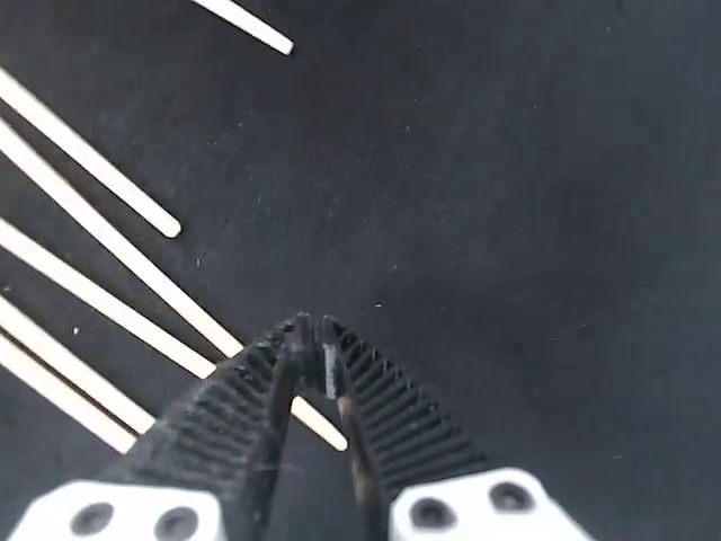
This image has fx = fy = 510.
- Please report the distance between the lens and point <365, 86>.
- 17.5 cm.
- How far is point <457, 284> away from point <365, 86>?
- 7.6 cm.
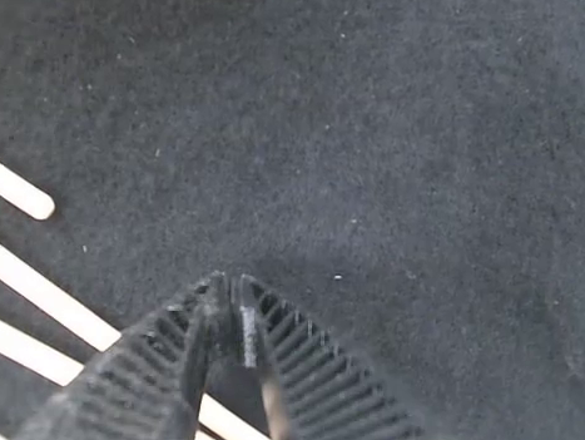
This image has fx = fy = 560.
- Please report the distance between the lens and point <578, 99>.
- 16.8 cm.
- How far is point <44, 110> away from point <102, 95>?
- 1.5 cm.
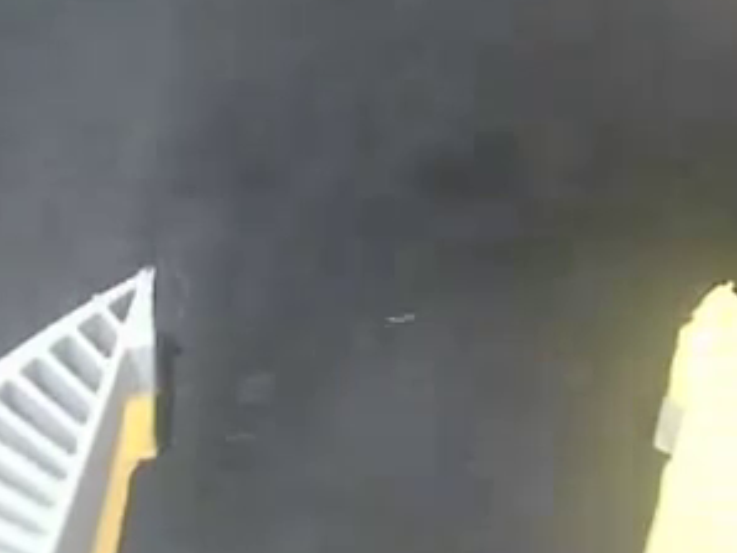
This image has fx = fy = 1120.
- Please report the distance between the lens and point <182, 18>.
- 21.4 cm.
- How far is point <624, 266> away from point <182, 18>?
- 9.6 cm.
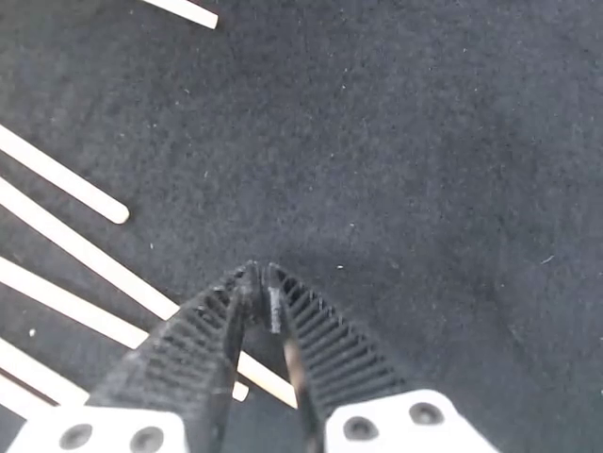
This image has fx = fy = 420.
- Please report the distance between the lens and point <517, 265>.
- 16.6 cm.
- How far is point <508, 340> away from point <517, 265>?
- 2.9 cm.
